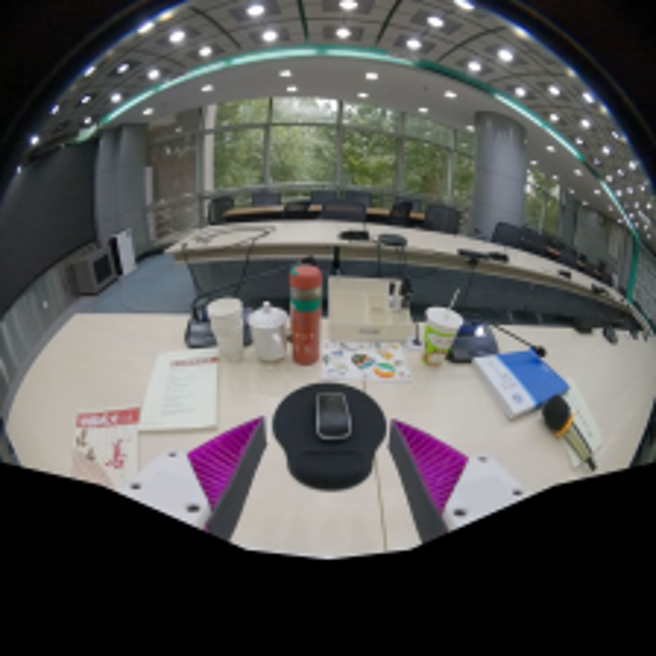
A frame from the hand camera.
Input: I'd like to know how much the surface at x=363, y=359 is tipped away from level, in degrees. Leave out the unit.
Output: 1
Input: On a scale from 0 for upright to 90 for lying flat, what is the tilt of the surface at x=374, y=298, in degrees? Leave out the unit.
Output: 57
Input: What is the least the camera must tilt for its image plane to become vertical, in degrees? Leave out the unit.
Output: 33
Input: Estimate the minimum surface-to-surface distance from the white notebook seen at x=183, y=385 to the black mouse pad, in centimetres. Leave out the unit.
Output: 11
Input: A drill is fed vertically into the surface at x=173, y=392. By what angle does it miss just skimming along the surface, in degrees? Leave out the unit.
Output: 89
